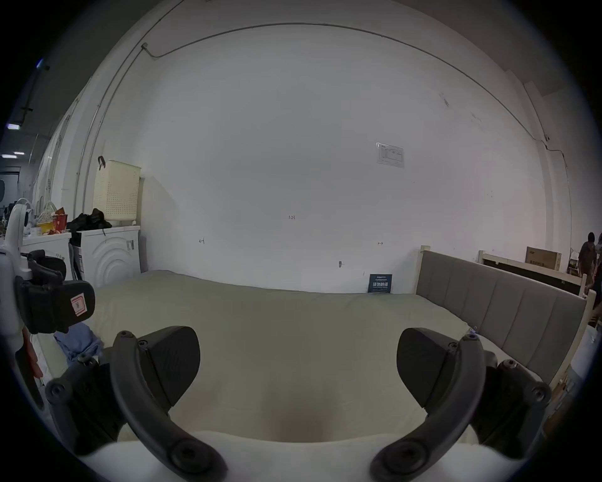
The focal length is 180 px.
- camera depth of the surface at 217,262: 45.3 inches.
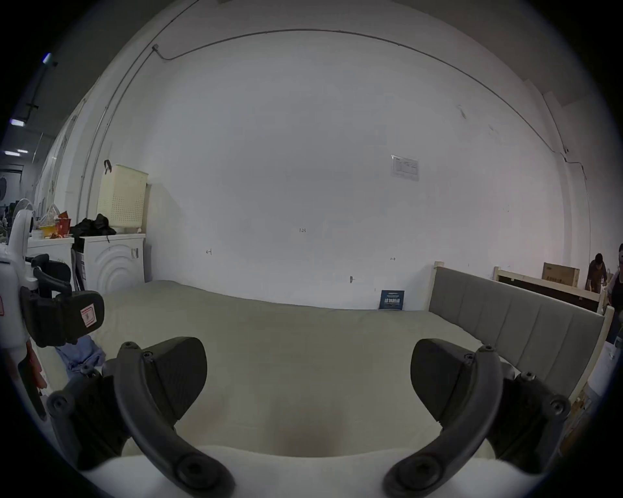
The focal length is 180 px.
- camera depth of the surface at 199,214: 44.6 inches.
